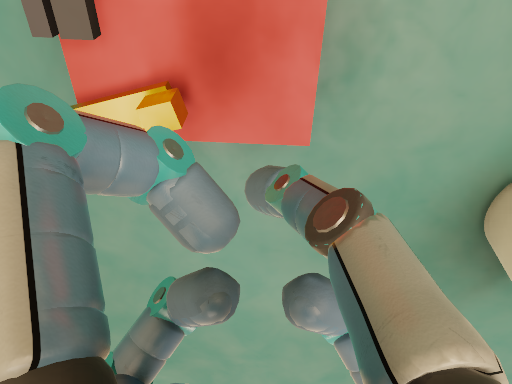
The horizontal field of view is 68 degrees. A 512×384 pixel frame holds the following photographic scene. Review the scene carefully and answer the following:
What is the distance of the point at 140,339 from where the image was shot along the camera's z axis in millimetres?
111

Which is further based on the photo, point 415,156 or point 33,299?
point 415,156

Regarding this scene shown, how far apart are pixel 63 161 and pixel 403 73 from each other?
0.655 ft

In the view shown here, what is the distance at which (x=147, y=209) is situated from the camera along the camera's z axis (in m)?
0.282

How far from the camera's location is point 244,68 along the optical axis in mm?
162

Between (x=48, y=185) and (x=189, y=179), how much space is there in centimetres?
3.3

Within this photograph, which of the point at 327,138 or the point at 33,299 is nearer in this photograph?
the point at 33,299

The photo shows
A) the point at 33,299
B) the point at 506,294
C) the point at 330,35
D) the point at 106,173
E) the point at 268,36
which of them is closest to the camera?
the point at 33,299

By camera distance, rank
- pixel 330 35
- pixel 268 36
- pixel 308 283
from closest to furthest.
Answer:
1. pixel 308 283
2. pixel 268 36
3. pixel 330 35

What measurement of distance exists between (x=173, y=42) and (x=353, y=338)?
0.138 m

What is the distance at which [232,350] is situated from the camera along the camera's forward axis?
0.392 metres

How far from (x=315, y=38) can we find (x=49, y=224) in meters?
0.132

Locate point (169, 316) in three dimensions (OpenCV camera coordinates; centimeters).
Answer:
(-2.5, 3.6, 11.2)

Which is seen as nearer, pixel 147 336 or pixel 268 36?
pixel 147 336

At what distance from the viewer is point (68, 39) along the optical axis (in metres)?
0.158

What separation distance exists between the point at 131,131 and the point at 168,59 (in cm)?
9.5

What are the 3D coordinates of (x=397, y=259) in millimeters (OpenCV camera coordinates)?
(23, 11, 62)

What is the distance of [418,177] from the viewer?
0.831ft

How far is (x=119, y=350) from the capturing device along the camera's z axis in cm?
11.2

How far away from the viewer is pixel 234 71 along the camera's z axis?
16.3cm

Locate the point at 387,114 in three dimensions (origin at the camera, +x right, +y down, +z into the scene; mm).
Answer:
(78, -46, 228)

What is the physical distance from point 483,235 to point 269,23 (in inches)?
9.08

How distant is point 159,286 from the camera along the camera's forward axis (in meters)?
0.121
